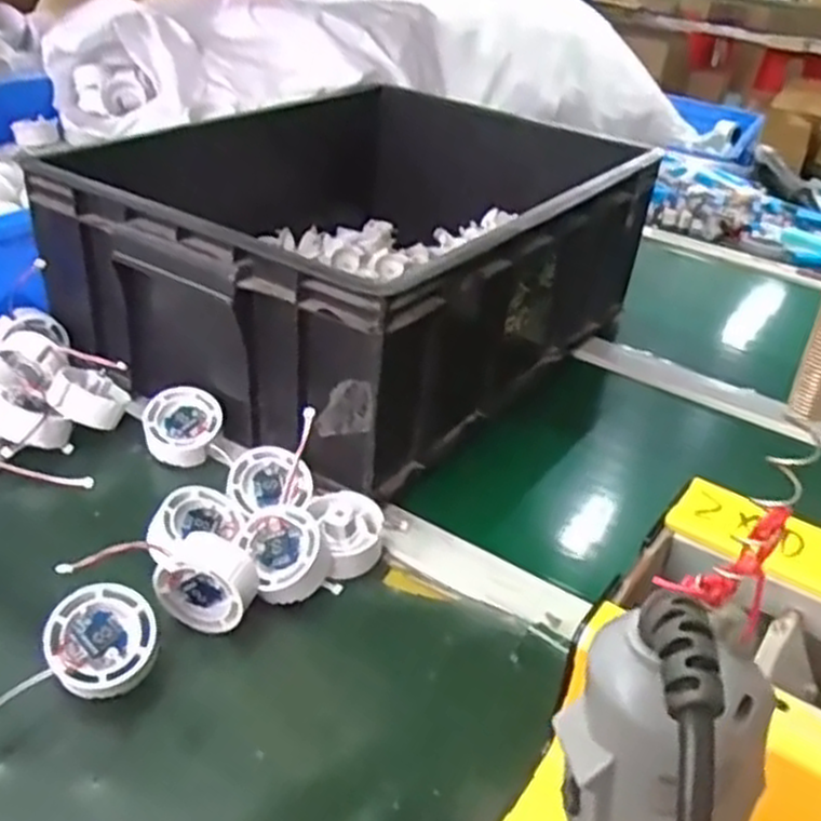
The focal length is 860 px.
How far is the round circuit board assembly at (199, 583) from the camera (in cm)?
49.8
